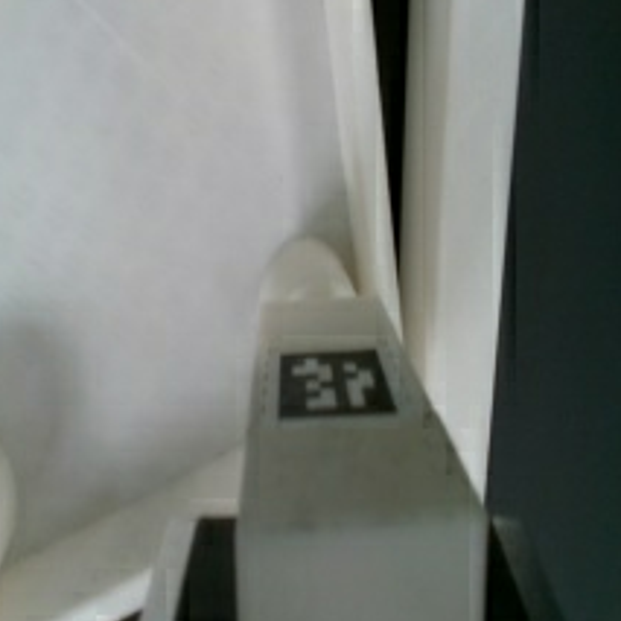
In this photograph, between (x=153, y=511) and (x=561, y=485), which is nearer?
(x=153, y=511)

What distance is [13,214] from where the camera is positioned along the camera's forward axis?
5.37 inches

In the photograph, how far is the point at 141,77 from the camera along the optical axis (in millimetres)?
135

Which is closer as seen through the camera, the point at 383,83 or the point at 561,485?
the point at 383,83

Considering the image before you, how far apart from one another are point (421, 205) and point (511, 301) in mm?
57

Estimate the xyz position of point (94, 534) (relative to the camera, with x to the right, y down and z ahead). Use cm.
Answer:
(-7.3, 4.3, 15.8)

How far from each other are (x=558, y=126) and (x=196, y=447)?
0.14 metres

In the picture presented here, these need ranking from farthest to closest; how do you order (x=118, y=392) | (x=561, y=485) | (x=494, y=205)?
(x=561, y=485), (x=118, y=392), (x=494, y=205)

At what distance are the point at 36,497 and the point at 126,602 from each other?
0.04 m

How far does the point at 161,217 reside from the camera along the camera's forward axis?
0.472 feet

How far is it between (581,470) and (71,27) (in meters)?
0.21

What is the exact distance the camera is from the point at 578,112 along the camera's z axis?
0.16 m

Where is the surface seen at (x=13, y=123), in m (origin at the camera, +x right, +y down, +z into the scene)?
(-0.085, -0.030, 0.132)

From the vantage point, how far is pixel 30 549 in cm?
15.8

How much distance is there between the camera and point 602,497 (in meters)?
0.20

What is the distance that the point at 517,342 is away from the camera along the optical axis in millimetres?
179

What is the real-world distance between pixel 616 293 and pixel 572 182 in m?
0.04

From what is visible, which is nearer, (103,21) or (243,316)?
(103,21)

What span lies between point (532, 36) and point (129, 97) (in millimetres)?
131

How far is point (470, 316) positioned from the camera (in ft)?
0.45

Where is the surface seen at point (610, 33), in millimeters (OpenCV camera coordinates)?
(105, -55, 161)

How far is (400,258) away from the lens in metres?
0.16

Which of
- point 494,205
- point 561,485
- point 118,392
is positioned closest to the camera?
point 494,205
